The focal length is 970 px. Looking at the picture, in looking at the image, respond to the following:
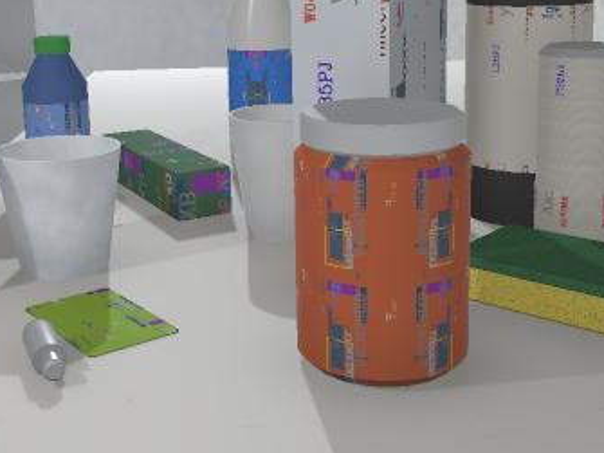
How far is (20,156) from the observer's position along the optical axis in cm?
63.3

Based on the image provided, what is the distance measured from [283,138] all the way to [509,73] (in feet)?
0.540

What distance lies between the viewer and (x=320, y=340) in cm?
46.7

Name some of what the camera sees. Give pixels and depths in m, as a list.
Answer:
- box [172,175]: 0.722 m
- jar [383,239]: 0.438 m
- sponge [579,280]: 0.523 m

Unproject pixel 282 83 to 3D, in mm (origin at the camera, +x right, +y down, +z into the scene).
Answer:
(-16, -119, 803)

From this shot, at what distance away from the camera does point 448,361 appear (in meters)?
0.467

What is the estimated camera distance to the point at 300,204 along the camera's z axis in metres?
0.461

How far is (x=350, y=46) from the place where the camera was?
0.519m

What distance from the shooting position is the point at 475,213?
722mm

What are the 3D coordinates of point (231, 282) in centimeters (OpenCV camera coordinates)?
(-4.3, 3.4, 60.1)

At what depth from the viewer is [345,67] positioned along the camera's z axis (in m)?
0.523

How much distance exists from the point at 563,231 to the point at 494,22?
15.3 centimetres

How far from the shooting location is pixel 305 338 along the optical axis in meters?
0.477
